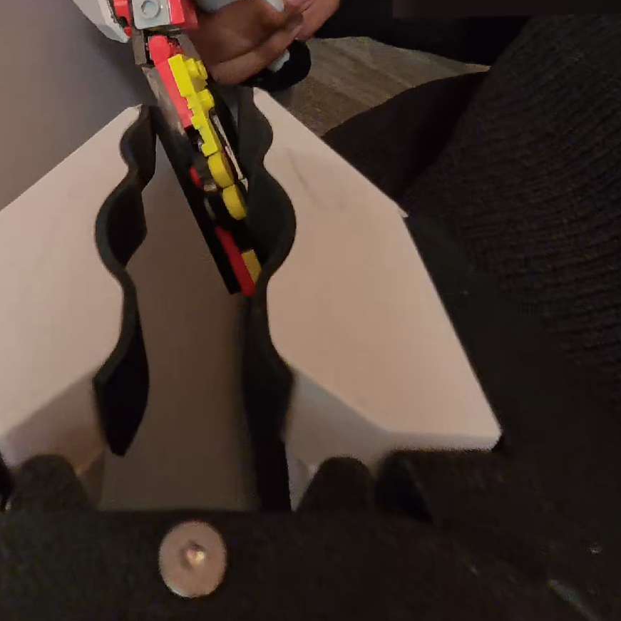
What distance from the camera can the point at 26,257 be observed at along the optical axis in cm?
8.2

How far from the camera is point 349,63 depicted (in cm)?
185.8

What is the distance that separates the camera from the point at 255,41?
8.98 inches

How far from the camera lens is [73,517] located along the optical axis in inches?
2.20

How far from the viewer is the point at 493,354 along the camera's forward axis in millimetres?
82
